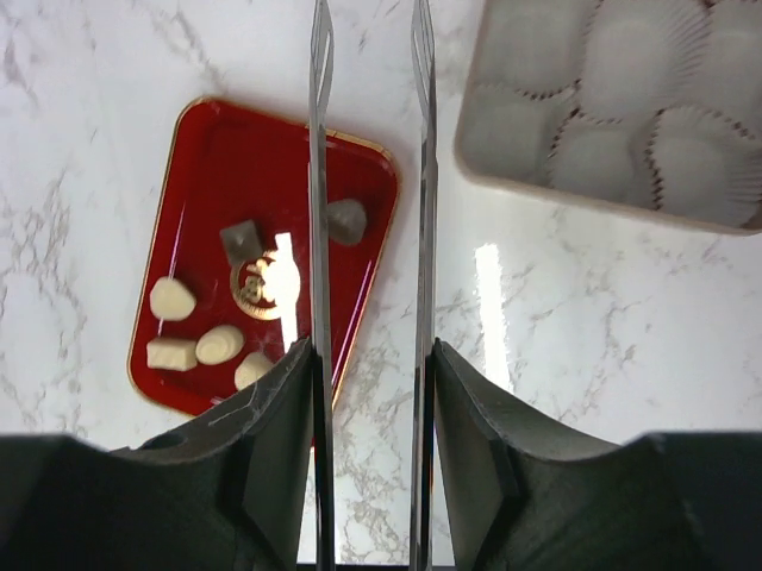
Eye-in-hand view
### How far are the pincers' tips from the red tray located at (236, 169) (mm)? Digits only.
244

